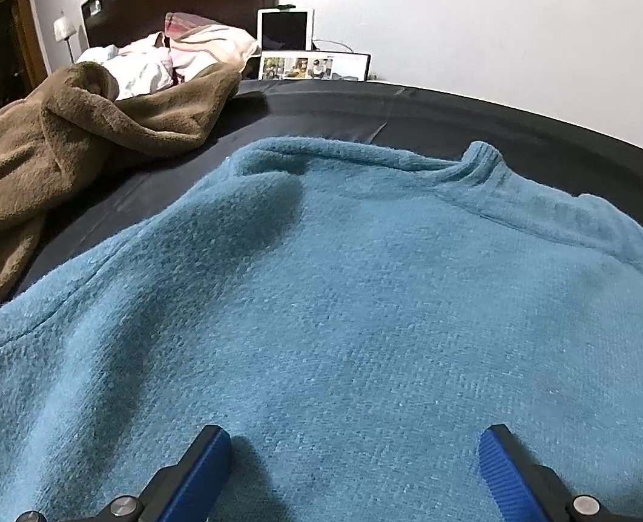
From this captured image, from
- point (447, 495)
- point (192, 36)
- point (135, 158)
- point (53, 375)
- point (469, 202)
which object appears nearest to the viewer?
point (447, 495)

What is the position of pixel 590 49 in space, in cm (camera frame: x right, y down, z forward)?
(54.2, -49.2, 55.6)

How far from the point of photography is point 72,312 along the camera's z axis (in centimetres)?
13.0

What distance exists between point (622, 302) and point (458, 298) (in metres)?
0.088

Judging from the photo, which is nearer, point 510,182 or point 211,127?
point 510,182

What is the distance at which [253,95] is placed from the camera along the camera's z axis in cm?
36.8

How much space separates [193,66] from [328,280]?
116.4cm

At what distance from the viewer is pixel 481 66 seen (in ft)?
2.499

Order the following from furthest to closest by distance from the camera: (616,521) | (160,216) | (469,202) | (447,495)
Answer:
(469,202), (160,216), (447,495), (616,521)

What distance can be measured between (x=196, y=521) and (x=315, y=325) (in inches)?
3.39

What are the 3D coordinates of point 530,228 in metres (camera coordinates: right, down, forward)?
(0.110, -0.021, 0.178)

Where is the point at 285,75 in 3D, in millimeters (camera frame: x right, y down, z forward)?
(-91, -443, 811)

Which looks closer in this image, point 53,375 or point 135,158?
point 53,375

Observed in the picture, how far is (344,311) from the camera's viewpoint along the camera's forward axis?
149mm

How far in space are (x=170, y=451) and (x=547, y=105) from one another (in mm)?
929

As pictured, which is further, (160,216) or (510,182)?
(510,182)

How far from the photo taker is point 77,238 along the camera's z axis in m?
0.226

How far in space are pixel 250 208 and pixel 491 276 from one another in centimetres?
11.5

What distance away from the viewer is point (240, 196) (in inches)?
7.04

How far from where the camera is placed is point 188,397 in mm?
123

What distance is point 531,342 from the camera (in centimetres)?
12.9

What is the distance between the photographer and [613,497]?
0.259ft

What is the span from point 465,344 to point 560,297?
0.057m
